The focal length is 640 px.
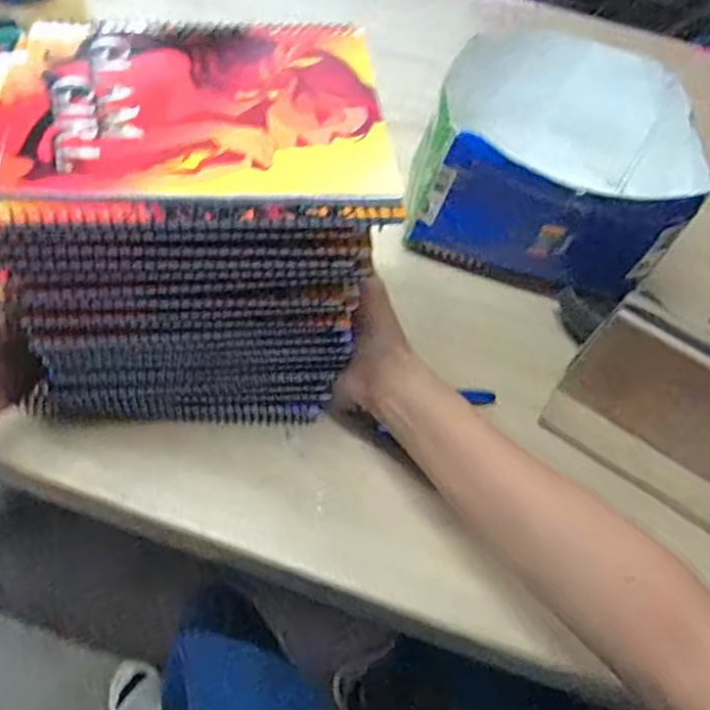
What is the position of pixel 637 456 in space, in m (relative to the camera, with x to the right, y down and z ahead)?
(0.221, 0.079, 0.533)

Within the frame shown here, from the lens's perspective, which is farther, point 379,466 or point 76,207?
point 379,466

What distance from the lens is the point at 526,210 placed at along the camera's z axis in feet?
1.717

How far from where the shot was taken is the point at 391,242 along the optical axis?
62.3 centimetres

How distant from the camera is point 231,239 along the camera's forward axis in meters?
0.315

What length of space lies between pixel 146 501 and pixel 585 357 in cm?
35.1

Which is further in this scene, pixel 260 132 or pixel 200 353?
pixel 200 353

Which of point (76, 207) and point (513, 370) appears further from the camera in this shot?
point (513, 370)

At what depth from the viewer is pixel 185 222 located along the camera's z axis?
0.297 meters

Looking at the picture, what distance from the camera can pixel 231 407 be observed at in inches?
18.72

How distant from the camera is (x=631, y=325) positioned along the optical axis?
0.476m

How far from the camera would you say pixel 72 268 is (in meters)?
0.314

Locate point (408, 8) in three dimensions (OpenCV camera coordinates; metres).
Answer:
(0.076, -0.499, 0.904)

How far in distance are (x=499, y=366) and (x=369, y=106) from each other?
0.291 m

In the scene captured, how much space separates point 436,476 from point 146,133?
27.3 cm

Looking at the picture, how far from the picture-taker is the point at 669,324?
0.479m

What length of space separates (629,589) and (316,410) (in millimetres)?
232

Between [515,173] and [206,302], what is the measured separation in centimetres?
27.4

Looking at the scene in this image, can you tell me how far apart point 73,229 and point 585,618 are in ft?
1.125

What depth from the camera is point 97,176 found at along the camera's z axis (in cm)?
29.3

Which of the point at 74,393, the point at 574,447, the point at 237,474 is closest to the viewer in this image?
the point at 74,393

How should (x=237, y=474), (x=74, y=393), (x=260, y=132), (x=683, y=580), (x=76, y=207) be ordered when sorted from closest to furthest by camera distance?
(x=76, y=207), (x=260, y=132), (x=683, y=580), (x=74, y=393), (x=237, y=474)

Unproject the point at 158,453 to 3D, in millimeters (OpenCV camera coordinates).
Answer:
(-151, 75, 481)
